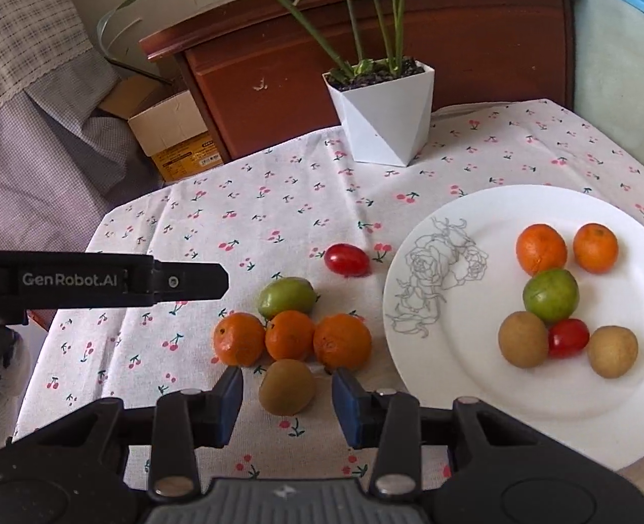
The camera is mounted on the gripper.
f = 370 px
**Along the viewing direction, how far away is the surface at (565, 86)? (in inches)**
Approximately 14.5 in

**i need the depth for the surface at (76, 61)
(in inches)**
Approximately 17.0 in

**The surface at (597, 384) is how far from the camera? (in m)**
Approximately 0.147 m

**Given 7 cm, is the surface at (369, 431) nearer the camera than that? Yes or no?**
No

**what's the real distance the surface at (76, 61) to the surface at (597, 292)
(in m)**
Approximately 0.680 m

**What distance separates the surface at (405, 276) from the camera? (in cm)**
Approximately 22.0 cm

